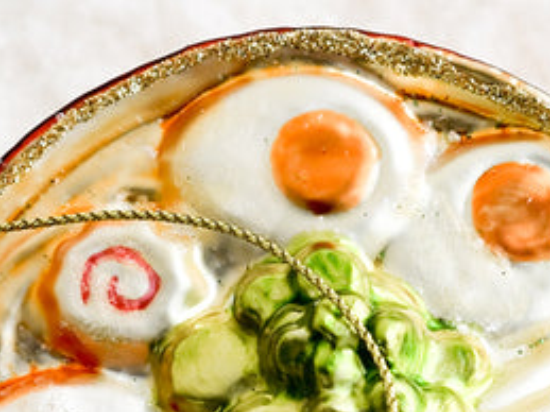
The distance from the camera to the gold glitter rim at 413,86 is 24.9 cm.
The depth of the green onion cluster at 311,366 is 23.5 cm.
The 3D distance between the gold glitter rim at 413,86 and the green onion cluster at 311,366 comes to 3.4 cm.
